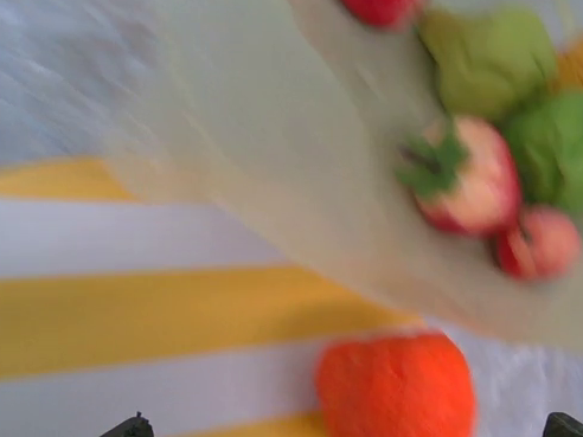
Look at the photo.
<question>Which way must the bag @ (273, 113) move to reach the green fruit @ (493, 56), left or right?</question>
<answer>Right.</answer>
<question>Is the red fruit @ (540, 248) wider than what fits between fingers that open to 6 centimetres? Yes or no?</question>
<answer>No.</answer>
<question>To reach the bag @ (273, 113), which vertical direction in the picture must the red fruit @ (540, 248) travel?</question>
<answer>Up.</answer>
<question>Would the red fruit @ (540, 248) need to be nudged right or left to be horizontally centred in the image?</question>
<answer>Left.</answer>
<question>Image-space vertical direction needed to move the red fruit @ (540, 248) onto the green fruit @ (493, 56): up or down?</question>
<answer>Up.</answer>
